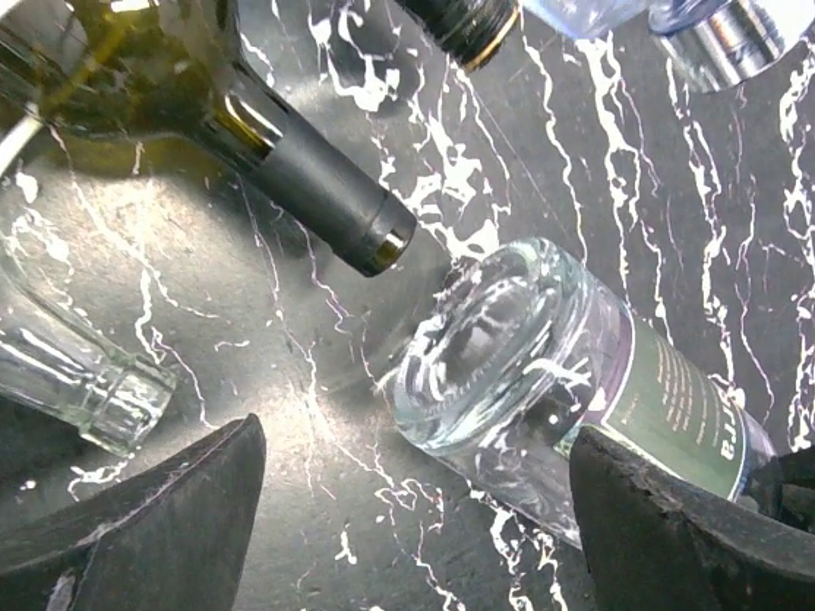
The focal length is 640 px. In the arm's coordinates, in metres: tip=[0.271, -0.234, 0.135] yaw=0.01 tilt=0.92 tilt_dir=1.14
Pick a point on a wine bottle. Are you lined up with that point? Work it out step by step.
Wine bottle: pixel (125, 69)
Spot straight below the gripper: (269, 381)
Offset right in the image ≈ -0.055 m
Offset up in the image ≈ 0.093 m
Image right, in the arm's axes = (cos(yaw), sin(yaw)) = (cos(0.01), sin(0.01)) = (1.000, 0.010)
Image up, in the arm's axes = (-sin(yaw), cos(yaw)) = (-0.010, 1.000)
Move = offset right × image right + offset up × image up = -0.055 × (1.000, 0.010) + 0.093 × (-0.010, 1.000) = (-0.056, 0.092) m
New position = tip + move = (0.271, -0.234) + (-0.056, 0.092) = (0.215, -0.142) m
Distance to move = √((-0.056)² + 0.092²) = 0.108 m
Lined up (within 0.02 m)? 0.108 ≥ 0.02, so no
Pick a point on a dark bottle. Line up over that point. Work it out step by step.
Dark bottle: pixel (461, 29)
Spot straight below the gripper: (269, 381)
Offset right in the image ≈ 0.051 m
Offset up in the image ≈ 0.125 m
Image right, in the arm's axes = (cos(yaw), sin(yaw)) = (cos(0.01), sin(0.01)) = (1.000, 0.010)
Image up, in the arm's axes = (-sin(yaw), cos(yaw)) = (-0.010, 1.000)
Move = offset right × image right + offset up × image up = 0.051 × (1.000, 0.010) + 0.125 × (-0.010, 1.000) = (0.050, 0.126) m
New position = tip + move = (0.271, -0.234) + (0.050, 0.126) = (0.321, -0.108) m
Distance to move = √(0.050² + 0.126²) = 0.136 m
Lined up before moving (within 0.02 m)? 0.136 ≥ 0.02, so no
